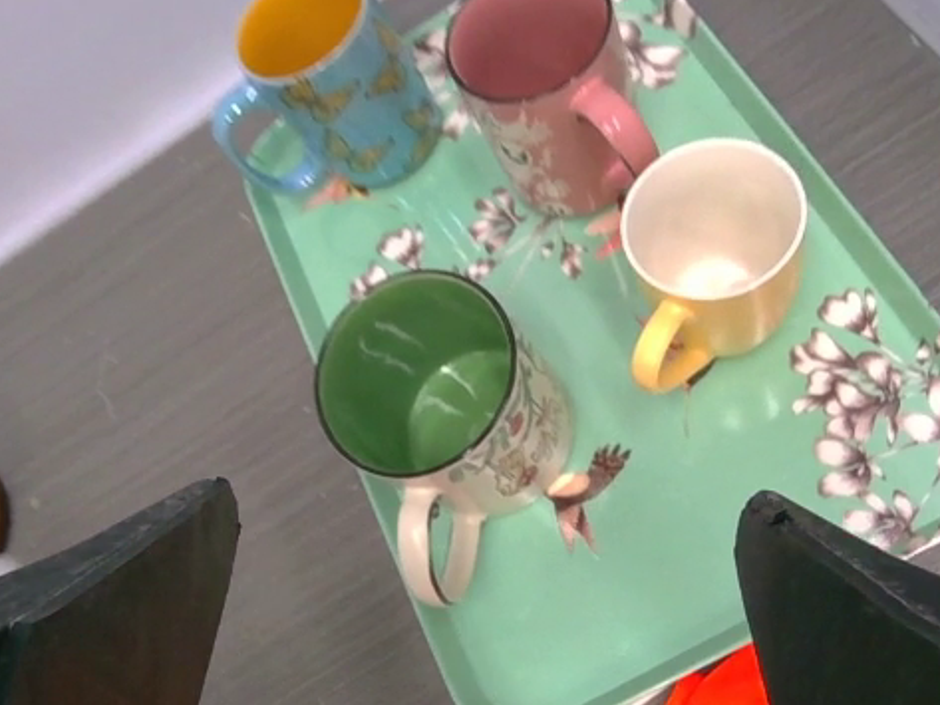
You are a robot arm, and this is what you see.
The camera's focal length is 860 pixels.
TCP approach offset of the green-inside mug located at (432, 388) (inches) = 9.6
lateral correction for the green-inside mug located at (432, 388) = left
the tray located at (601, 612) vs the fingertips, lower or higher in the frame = lower
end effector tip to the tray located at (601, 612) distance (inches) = 12.4
